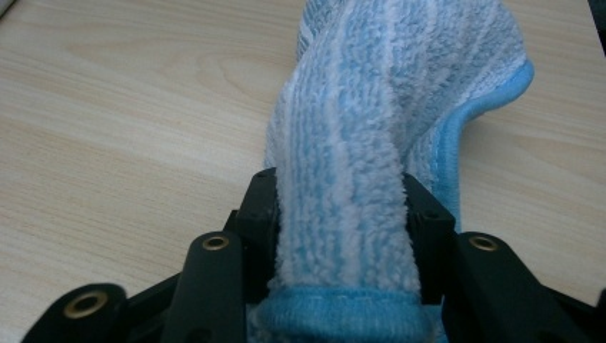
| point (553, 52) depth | 18.5 cm |
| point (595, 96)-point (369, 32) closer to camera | Point (369, 32) |
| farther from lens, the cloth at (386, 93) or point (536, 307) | The cloth at (386, 93) |
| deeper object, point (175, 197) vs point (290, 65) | Point (290, 65) |
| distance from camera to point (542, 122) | 15.6 cm |
